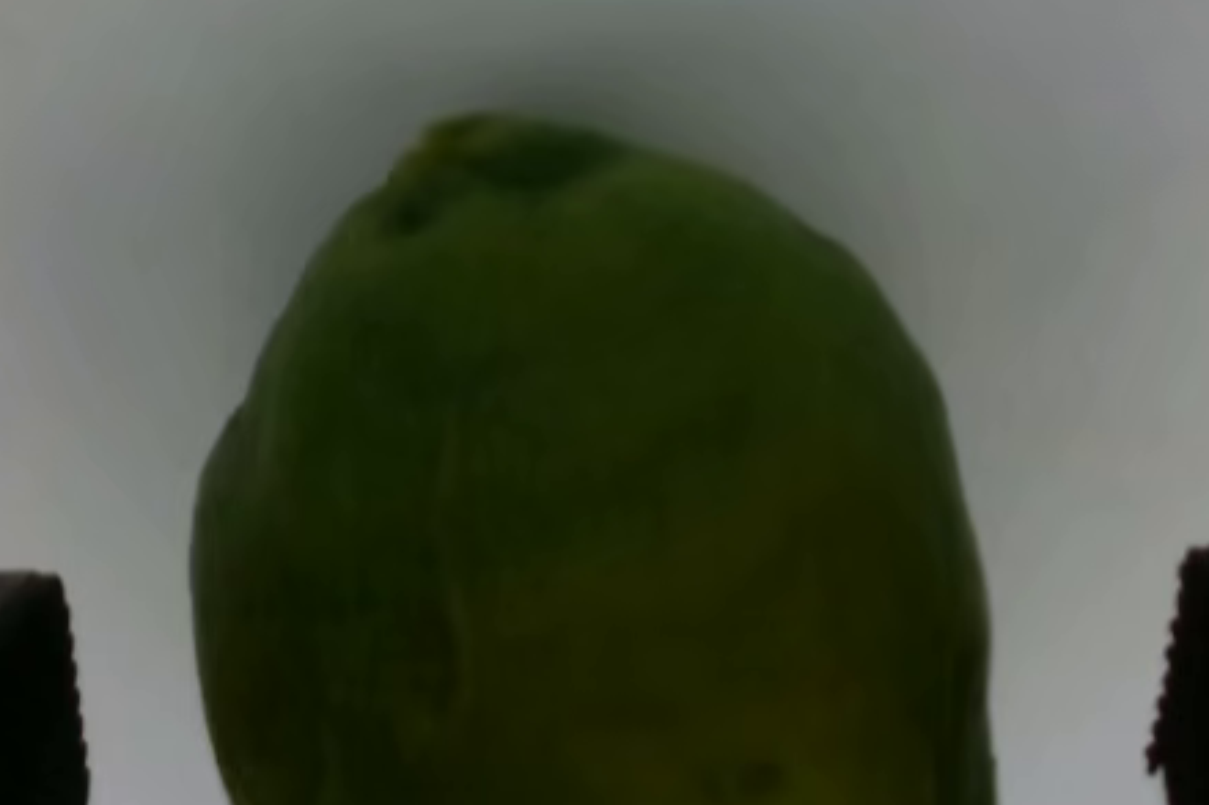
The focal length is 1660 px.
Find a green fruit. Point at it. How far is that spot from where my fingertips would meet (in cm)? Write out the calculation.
Where the fingertips would meet: pixel (629, 610), depth ≈ 12.4 cm
Green fruit: pixel (583, 550), depth ≈ 10.8 cm
Ahead = object depth - fingertip depth = 10.8 - 12.4 = -1.6 cm
Right of the fingertips ≈ -0.3 cm
Down from the fingertips ≈ -0.8 cm
Distance = √(ahead² + right² + down²) = √((-1.6)² + (-0.3)² + (-0.8)²) = 1.8 cm
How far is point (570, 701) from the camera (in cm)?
10.6
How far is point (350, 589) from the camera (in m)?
0.110
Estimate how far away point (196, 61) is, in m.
0.152
